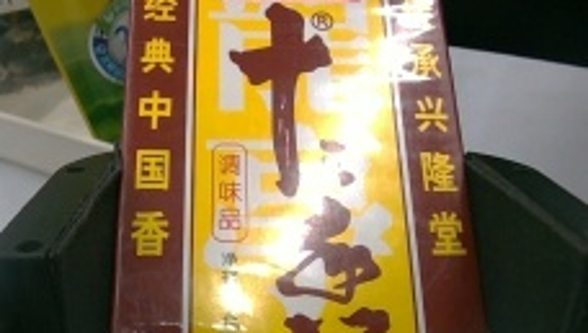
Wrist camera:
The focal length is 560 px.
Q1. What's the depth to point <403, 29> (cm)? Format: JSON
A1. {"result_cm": 10.0}

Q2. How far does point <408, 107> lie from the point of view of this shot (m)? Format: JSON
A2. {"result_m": 0.094}

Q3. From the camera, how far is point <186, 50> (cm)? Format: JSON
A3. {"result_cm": 9.4}

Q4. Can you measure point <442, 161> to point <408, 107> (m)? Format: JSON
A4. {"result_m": 0.010}

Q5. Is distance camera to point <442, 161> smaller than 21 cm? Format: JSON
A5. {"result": true}

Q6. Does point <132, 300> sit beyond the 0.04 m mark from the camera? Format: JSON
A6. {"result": true}

